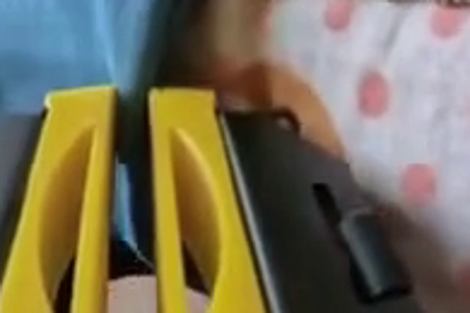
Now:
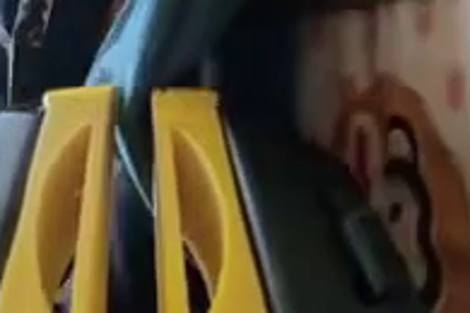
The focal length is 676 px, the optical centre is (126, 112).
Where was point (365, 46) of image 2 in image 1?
[245, 27]
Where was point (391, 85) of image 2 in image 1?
[276, 73]
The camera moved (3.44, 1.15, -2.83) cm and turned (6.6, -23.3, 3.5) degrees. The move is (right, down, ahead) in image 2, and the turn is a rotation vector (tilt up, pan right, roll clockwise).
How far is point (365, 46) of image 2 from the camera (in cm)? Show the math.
Match in image 1: (245, 27)
Lens distortion: too large to triangulate
Depth ≈ 17.8 cm
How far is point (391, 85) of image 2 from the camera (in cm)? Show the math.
Match in image 1: (276, 73)
Lens distortion: too large to triangulate
Depth ≈ 16.3 cm
